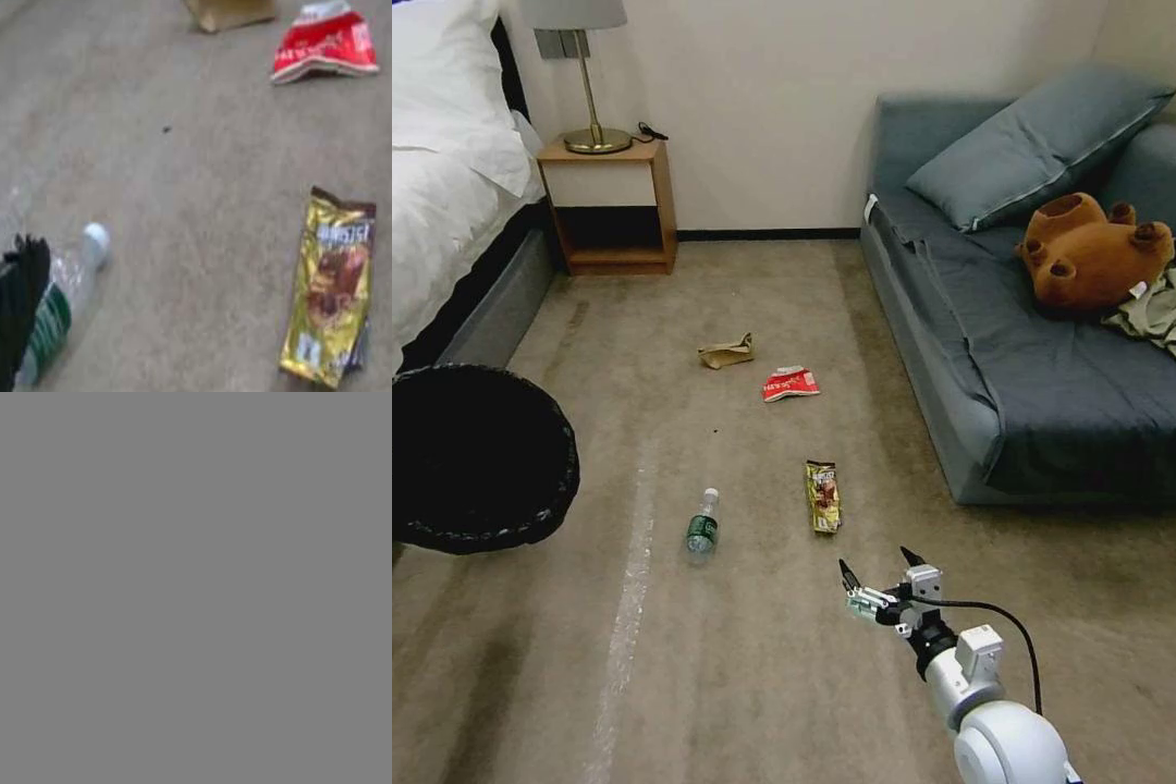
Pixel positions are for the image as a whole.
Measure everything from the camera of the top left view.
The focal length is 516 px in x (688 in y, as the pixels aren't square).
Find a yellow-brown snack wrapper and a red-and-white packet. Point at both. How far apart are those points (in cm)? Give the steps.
Yellow-brown snack wrapper: at (333, 285), depth ≈ 50.5 cm
Red-and-white packet: at (327, 44), depth ≈ 80.3 cm
Offset in the image plane ≈ 27.6 cm
Depth offset = 80.3 - 50.5 = 29.8 cm
Straight-line distance = √(offset in the image plane² + depth offset²) = √(27.6² + 29.8²) = 40.6 cm
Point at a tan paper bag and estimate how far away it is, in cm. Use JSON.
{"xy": [232, 2], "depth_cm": 93.4}
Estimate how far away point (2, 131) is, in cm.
81.6
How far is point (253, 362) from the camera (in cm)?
47.2
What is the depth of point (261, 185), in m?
0.639
